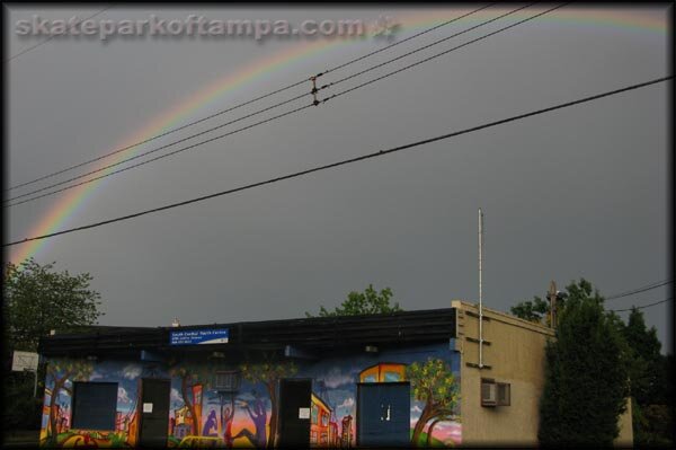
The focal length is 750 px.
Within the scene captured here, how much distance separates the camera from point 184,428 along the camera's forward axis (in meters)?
23.9

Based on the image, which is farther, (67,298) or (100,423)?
(67,298)

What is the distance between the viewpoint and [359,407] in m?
20.7

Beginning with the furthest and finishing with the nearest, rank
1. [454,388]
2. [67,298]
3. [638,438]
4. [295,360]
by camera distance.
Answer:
1. [67,298]
2. [638,438]
3. [295,360]
4. [454,388]

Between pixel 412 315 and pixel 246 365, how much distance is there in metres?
6.31

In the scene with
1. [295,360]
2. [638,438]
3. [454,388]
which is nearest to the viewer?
[454,388]

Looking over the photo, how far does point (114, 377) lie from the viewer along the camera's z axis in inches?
1025

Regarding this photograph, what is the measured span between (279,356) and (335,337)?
2.62 metres

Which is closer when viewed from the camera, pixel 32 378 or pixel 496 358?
pixel 496 358

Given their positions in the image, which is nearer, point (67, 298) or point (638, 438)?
point (638, 438)

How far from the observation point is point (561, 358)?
21969 millimetres

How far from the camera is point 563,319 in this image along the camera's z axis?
2255 cm

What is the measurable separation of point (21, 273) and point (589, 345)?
1431 inches

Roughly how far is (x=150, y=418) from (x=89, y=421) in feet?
8.87

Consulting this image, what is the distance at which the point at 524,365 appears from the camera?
2219cm

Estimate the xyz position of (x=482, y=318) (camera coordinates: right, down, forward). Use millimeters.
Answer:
(3883, 2508, 20156)

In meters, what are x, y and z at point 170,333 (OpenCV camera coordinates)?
(-5.35, 3.46, 24.03)

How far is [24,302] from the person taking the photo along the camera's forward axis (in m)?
44.6

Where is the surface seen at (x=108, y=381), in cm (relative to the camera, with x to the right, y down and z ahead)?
(-797, 544, 2611)

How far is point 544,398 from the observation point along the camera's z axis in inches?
894

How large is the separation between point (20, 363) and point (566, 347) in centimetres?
2213

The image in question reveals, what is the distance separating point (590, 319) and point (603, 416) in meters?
2.74

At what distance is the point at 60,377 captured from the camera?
27.3 metres
